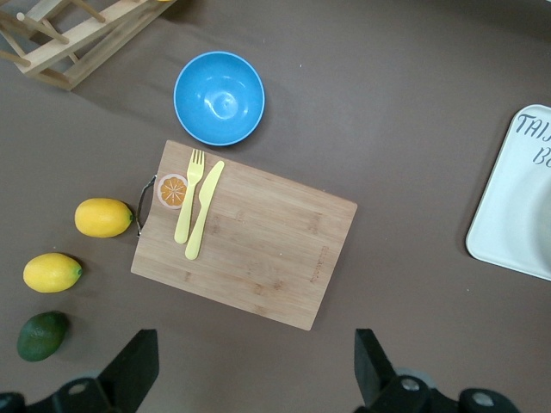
Find the distance between the spot at pixel (144, 328) and the camera. I need it in cm. Round it.
60 centimetres

Tell me the distance from the viewpoint to the spot at pixel (156, 371). I need it in cm. Round it.
15 centimetres

Depth estimate for the spot at pixel (33, 280), please. I need it in cm. Round it.
53 centimetres

How far off is the spot at pixel (37, 218) from the spot at pixel (1, 173) (cm)? Round it.
9 centimetres

Looking at this photo, what's the depth of the spot at pixel (449, 131) (cm)? Round it.
54 centimetres

What is the Euclidean distance between the spot at pixel (449, 131) and the spot at pixel (156, 371) (cm)? Round it.
55 centimetres

